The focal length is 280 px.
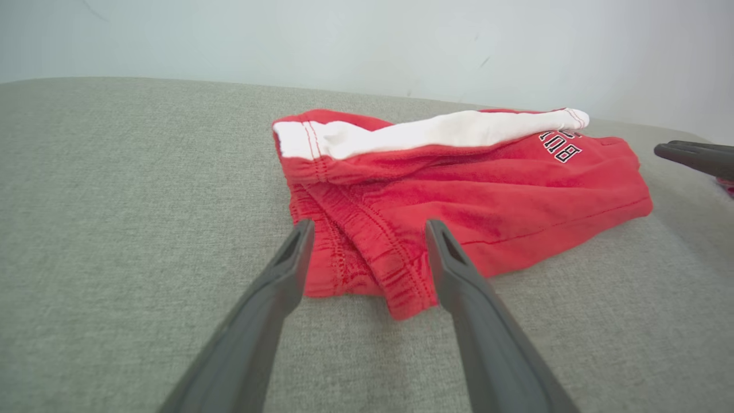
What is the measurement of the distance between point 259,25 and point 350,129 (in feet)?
1.122

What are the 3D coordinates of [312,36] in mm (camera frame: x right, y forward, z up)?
(-72, 395, 230)

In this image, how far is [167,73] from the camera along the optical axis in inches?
15.48

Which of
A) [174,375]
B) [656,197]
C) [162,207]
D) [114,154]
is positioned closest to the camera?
[174,375]

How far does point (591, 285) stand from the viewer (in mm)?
157

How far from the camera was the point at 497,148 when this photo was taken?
0.192m

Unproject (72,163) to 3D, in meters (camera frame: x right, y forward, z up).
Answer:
(-0.179, 0.166, 0.022)

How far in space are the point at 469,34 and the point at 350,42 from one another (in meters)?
0.185

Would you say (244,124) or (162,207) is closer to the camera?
(162,207)

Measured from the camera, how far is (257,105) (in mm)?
241

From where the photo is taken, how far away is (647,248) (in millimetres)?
186

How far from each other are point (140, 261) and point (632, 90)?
2.682 ft

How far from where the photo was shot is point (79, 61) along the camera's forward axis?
1.186 feet

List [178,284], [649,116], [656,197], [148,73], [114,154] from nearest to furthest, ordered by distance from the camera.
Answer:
1. [178,284]
2. [114,154]
3. [656,197]
4. [148,73]
5. [649,116]

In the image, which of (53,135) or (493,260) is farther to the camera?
(53,135)

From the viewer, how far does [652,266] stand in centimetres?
17.5

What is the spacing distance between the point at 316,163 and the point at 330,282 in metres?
0.052

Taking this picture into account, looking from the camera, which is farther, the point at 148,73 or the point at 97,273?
the point at 148,73

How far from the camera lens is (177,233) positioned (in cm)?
14.2

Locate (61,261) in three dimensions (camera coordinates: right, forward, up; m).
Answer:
(-0.141, 0.124, -0.029)

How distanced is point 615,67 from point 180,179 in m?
0.714

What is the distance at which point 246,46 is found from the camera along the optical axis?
388 millimetres
